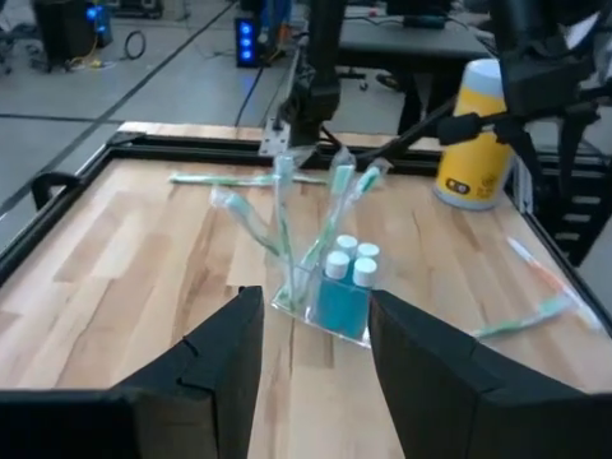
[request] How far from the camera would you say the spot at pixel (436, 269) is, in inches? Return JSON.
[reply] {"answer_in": 22.3}
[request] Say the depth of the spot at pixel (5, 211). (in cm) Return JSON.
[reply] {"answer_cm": 196.9}
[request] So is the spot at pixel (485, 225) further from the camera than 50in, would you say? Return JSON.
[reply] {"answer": false}
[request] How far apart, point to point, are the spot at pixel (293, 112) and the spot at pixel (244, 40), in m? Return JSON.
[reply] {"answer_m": 3.709}
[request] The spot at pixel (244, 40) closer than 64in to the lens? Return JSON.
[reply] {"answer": false}
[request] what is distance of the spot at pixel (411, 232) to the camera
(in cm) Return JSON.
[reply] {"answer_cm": 62.9}
